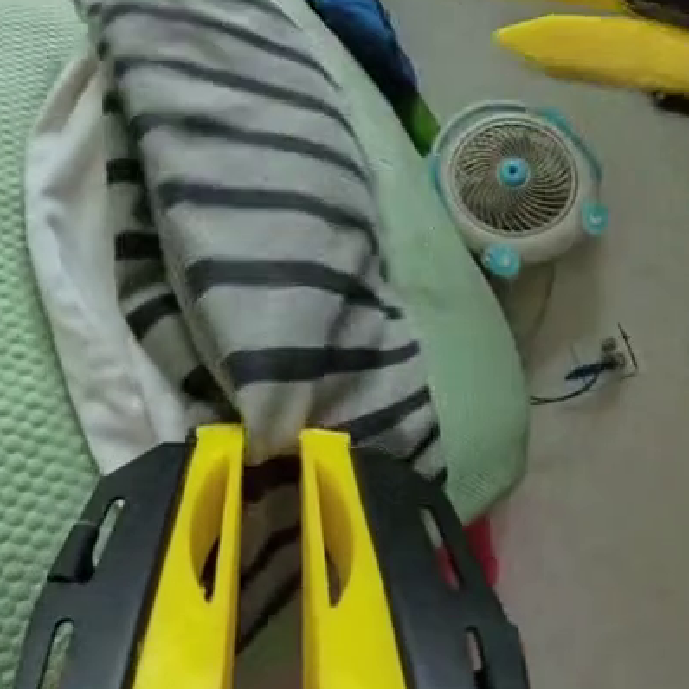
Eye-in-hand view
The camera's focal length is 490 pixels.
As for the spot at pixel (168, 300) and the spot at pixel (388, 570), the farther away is the spot at pixel (168, 300).
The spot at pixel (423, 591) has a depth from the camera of 77 millimetres.
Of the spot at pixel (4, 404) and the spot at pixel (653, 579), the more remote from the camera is the spot at pixel (653, 579).
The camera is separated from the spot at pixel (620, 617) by 692 millimetres.
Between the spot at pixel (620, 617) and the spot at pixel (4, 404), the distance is 937 millimetres.
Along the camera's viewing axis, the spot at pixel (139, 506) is 86 millimetres out.
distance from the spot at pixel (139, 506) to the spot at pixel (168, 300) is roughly 102 millimetres
